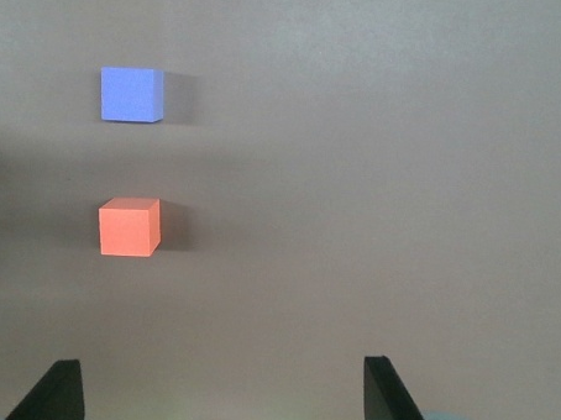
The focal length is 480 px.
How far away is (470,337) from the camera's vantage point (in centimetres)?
69.2

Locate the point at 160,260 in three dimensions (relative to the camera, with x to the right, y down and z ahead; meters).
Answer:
(-0.167, 0.069, 0.655)

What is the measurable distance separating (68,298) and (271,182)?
0.334 m

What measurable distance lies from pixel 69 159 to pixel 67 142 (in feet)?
0.076

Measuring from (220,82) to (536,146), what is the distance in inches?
16.14

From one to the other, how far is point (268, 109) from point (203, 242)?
0.656 feet

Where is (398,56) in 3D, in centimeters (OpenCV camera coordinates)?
(14.4, -18.9, 58.7)

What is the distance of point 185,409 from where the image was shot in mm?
719

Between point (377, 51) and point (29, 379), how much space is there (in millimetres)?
680

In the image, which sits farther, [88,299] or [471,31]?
[88,299]

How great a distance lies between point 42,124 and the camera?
1.977 ft

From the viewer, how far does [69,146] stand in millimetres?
611

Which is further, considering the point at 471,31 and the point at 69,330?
the point at 69,330

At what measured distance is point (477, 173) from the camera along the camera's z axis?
0.628 meters

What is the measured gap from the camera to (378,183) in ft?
2.068

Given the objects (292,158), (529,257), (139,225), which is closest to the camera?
(139,225)

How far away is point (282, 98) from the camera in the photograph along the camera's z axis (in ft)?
1.965

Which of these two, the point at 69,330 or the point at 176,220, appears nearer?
the point at 176,220

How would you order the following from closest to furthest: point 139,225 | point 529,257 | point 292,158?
point 139,225 < point 292,158 < point 529,257

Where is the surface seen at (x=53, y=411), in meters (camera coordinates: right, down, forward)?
(-0.061, 0.055, 0.127)

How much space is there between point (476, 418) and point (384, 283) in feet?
0.851

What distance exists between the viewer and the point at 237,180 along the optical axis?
24.69 inches

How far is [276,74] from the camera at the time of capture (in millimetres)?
591
